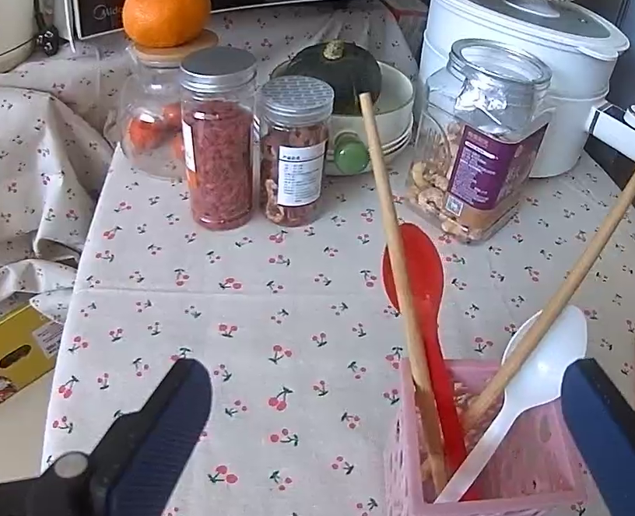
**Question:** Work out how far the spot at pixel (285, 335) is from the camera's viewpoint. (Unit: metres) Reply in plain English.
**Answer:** The range from the camera to the spot at pixel (285, 335) is 0.340 m.

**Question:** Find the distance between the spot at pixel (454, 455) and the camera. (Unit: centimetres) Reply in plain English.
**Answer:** The distance between the lens and the spot at pixel (454, 455) is 21.2 cm.

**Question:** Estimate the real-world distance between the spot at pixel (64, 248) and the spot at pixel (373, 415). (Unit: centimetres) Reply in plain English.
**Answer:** Going straight from the spot at pixel (64, 248) to the spot at pixel (373, 415) covers 46.4 cm.

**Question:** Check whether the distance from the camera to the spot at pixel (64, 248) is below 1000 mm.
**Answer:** yes

